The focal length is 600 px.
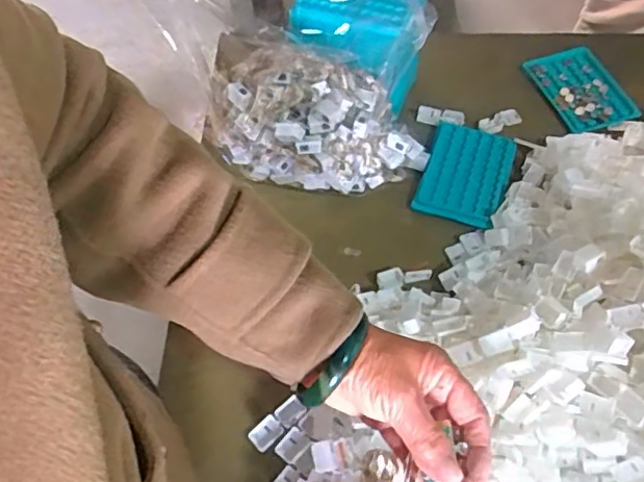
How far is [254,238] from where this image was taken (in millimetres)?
356

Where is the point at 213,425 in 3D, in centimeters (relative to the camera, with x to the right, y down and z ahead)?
(-9.7, 16.5, 54.6)

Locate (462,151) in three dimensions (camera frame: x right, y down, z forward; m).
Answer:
(0.159, -0.101, 0.679)

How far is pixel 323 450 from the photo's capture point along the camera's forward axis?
509 mm

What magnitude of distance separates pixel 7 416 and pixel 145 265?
184mm

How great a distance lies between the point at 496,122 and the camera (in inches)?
27.60

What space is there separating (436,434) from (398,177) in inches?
13.92

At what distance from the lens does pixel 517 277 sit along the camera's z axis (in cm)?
56.8

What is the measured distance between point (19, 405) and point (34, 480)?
2.1cm

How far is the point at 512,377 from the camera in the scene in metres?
0.48

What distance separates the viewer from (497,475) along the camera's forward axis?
0.46 m

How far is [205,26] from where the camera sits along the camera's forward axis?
56.5 cm

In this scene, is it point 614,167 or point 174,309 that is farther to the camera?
point 614,167

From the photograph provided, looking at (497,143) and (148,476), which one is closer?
(148,476)

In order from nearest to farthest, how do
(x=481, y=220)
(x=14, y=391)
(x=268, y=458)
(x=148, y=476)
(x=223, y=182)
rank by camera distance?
(x=14, y=391)
(x=148, y=476)
(x=223, y=182)
(x=268, y=458)
(x=481, y=220)

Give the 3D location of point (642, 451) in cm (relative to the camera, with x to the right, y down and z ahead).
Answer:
(23.7, 15.6, 44.4)

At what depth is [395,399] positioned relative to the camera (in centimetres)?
35.3

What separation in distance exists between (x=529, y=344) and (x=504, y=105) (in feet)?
1.12

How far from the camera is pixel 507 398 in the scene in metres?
0.48

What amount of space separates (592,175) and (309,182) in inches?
11.16

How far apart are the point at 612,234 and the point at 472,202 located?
15.0 centimetres

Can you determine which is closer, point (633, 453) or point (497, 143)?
point (633, 453)

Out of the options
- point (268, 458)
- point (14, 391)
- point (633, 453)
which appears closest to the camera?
point (14, 391)
